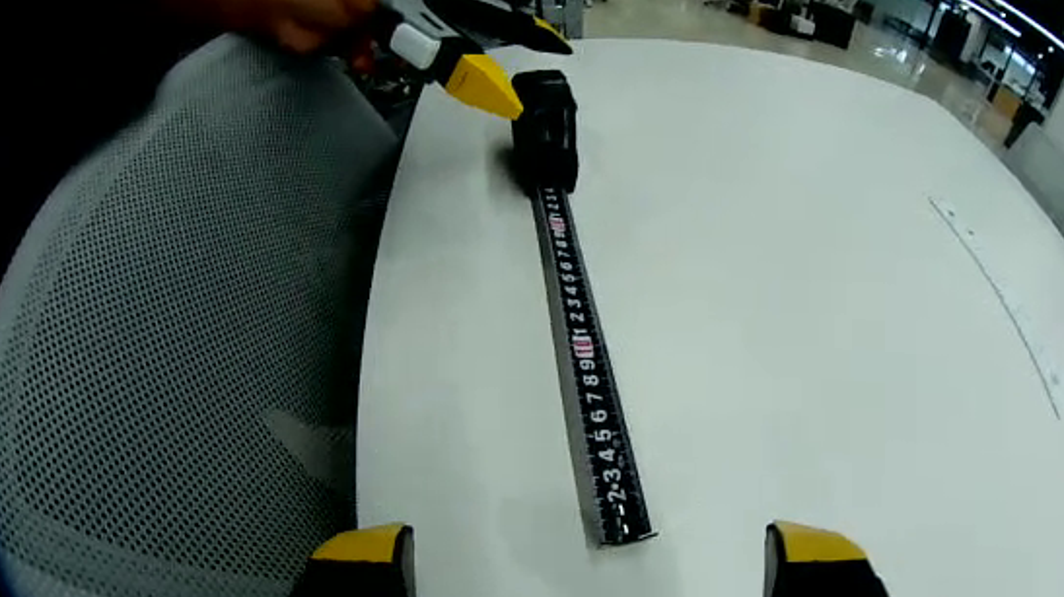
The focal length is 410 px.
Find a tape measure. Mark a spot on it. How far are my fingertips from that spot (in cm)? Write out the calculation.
Where the fingertips would meet: at (603, 525), depth ≈ 12.5 cm
Tape measure: at (600, 444), depth ≈ 18.7 cm
Ahead = object depth − fingertip depth = 18.7 − 12.5 = 6.2 cm
Right of the fingertips ≈ 0.0 cm
Down from the fingertips ≈ -1.2 cm
Straight-line distance = √(ahead² + right² + down²) = √(6.2² + 0.0² + (-1.2)²) = 6.3 cm
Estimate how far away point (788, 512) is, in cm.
17.9
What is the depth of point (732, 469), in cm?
19.2
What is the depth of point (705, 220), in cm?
29.0
